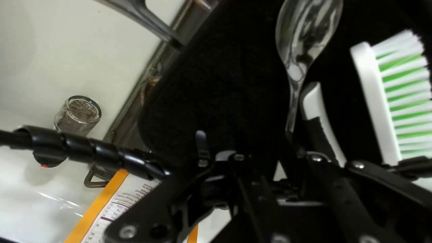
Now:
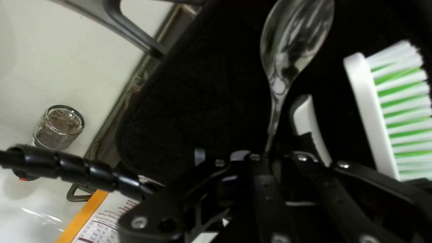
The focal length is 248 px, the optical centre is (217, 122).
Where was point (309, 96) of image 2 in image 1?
[318, 83]
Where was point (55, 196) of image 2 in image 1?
[73, 183]
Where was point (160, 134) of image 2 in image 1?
[178, 118]
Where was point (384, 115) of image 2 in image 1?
[388, 100]
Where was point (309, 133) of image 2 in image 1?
[318, 118]
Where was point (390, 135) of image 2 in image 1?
[393, 118]
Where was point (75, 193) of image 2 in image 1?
[92, 180]
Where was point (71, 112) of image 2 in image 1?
[89, 103]
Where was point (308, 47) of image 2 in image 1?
[317, 36]
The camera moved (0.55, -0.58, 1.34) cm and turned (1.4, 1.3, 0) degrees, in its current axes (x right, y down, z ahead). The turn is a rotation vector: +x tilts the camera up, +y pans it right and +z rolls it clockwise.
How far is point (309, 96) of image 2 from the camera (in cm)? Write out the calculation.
Same point in image 1: (318, 83)
Lens distortion: small
Without the rotation = (318, 83) rotated by (-1.4, -1.3, 0) degrees = (311, 90)
Shift in y = 90 - 96 = -6 px, too small to triangulate
Depth by eye ≈ 14.6 cm
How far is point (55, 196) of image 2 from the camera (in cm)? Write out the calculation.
Same point in image 1: (73, 183)
Lens distortion: small
Without the rotation = (73, 183) rotated by (-1.4, -1.3, 0) degrees = (64, 190)
Shift in x = 64 - 55 = 9 px, too small to triangulate
Depth by eye ≈ 40.6 cm
